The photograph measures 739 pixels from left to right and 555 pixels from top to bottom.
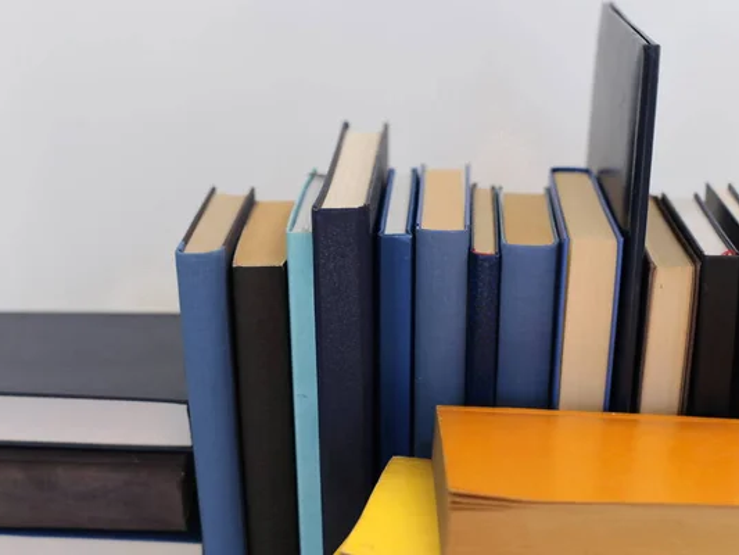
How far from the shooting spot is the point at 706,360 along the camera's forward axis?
0.47m

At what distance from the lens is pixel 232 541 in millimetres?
518

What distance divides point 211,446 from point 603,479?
0.22 metres

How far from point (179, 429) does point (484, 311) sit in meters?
0.20

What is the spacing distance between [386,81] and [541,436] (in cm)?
34

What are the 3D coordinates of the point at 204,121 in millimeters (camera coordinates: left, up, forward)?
(132, 125, 691)

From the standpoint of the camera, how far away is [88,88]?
69 cm

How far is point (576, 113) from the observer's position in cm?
67

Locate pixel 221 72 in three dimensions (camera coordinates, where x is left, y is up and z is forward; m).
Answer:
(0.12, 0.16, 0.68)

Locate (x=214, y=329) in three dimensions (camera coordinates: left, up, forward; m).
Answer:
(0.08, -0.03, 0.47)

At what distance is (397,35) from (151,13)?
0.19 m

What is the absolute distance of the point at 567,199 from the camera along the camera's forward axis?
520mm

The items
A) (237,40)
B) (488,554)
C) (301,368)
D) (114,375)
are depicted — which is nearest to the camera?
(488,554)

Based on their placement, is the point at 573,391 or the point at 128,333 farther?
the point at 128,333

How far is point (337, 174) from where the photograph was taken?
0.49m

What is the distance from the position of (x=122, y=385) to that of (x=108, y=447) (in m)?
0.04

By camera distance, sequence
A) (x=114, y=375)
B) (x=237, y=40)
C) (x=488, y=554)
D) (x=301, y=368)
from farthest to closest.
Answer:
(x=237, y=40) → (x=114, y=375) → (x=301, y=368) → (x=488, y=554)

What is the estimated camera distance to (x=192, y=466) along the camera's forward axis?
20.6 inches

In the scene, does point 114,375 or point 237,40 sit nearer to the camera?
point 114,375

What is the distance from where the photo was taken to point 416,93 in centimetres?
67

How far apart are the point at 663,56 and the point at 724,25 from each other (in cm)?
5

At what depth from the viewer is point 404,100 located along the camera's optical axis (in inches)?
26.6

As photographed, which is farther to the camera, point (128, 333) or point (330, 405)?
point (128, 333)
